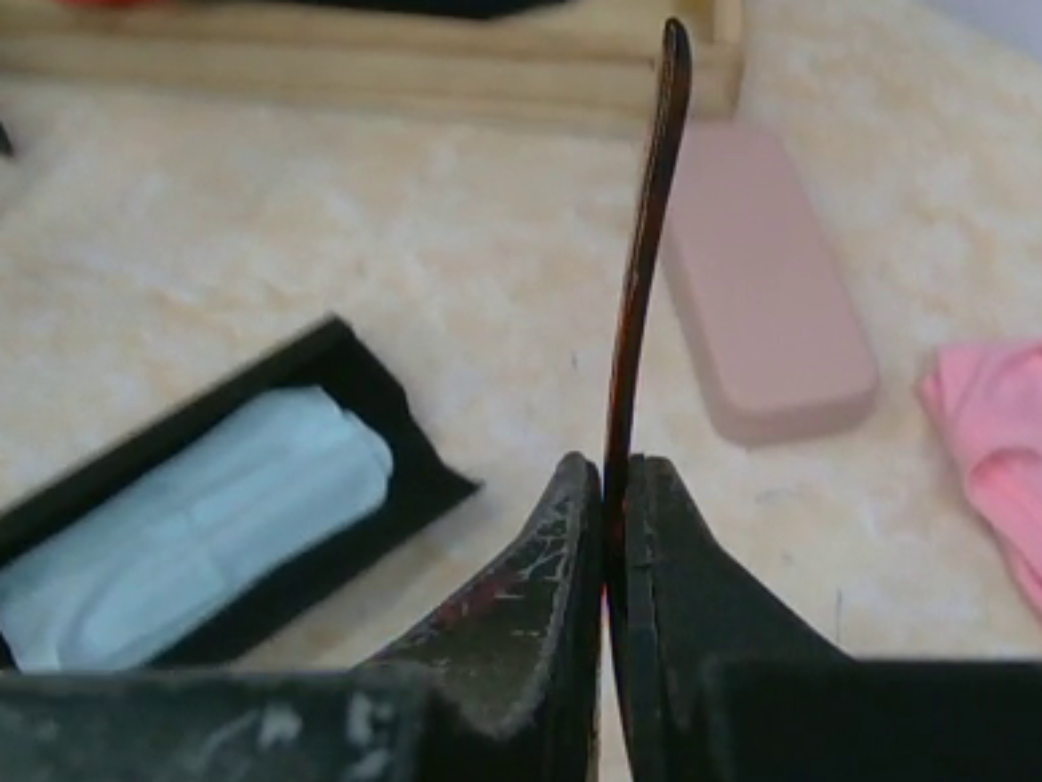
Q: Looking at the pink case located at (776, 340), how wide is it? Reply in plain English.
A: I'd estimate 73 millimeters.
